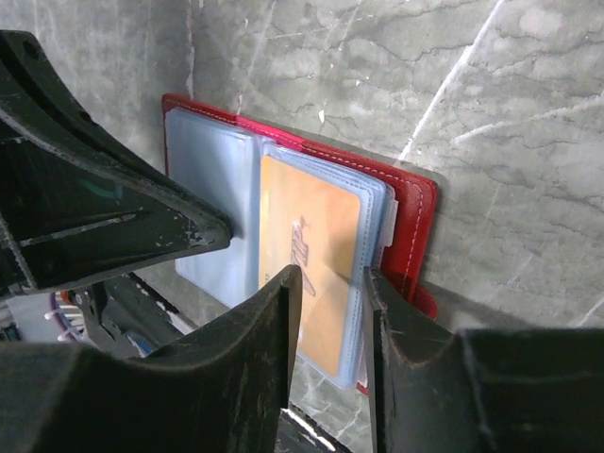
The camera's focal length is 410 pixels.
Query: Can you tell me which is farther away, the spot at pixel (92, 159) or the spot at pixel (532, 73)? Answer in a sentence.
Result: It would be the spot at pixel (92, 159).
Query: how about the spot at pixel (328, 159), is it farther than 200 mm from the camera
Result: No.
Query: What's the range from the camera to the spot at pixel (271, 294)? Measure in mm. Answer in a sentence.
Result: I'd estimate 115 mm.
Query: distance from camera to the spot at pixel (326, 333)? Measure in mm. Tell me briefly.
Result: Depth: 175 mm.
